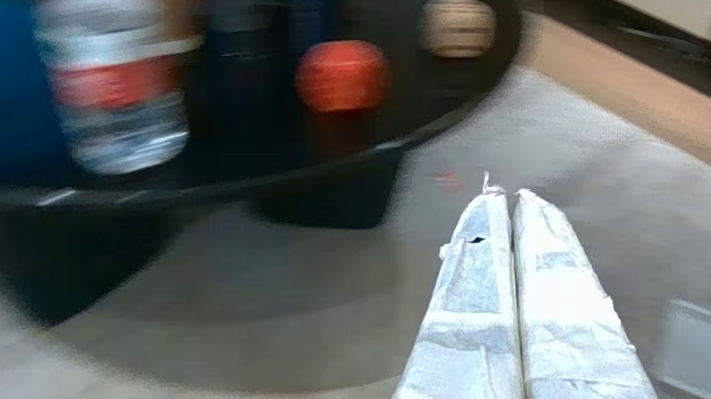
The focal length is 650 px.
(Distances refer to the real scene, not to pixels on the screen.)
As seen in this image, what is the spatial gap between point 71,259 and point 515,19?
676 mm

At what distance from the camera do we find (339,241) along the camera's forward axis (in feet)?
3.696

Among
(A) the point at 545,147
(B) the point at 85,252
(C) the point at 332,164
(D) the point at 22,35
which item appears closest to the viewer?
(C) the point at 332,164

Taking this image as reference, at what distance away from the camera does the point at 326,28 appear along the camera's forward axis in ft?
2.511

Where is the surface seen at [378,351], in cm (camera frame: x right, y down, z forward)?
(3.6, 22.7, 94.9)

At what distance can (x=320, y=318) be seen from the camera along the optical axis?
997 millimetres

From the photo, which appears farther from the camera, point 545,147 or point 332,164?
point 545,147

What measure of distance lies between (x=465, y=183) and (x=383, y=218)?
0.215 m

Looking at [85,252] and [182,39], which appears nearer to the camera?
[182,39]

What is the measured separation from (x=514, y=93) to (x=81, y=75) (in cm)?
120.6

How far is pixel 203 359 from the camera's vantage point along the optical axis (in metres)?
0.937

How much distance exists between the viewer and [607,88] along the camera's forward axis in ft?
5.241

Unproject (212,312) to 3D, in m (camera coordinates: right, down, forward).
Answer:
(-0.210, 0.172, 1.002)

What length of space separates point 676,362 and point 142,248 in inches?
34.37

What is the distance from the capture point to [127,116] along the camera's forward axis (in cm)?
52.4

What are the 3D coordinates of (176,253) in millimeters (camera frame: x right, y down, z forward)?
(-286, 91, 1103)

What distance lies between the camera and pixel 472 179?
4.150 feet

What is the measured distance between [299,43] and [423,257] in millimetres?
491

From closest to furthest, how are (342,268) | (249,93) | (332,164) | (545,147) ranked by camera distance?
(332,164) < (249,93) < (342,268) < (545,147)

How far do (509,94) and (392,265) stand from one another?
0.655m

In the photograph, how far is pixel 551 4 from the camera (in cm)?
195.1

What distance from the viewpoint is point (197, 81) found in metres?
0.659

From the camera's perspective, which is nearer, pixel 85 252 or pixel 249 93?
pixel 249 93
